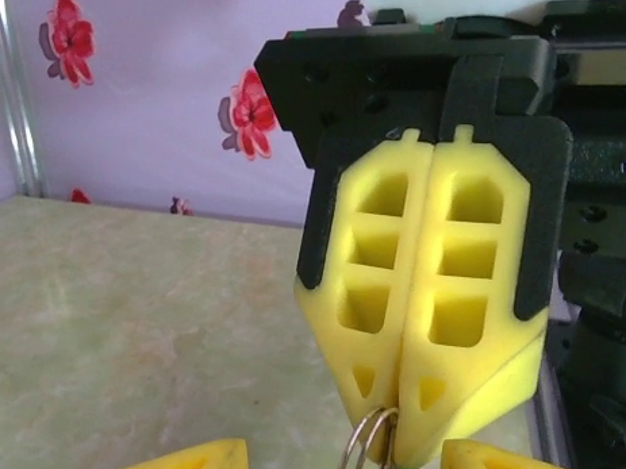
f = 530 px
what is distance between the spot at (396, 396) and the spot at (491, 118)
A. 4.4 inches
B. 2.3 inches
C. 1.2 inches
B
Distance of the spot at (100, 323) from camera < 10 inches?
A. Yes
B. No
B
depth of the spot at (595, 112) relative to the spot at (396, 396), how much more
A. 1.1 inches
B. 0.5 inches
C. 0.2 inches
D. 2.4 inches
A
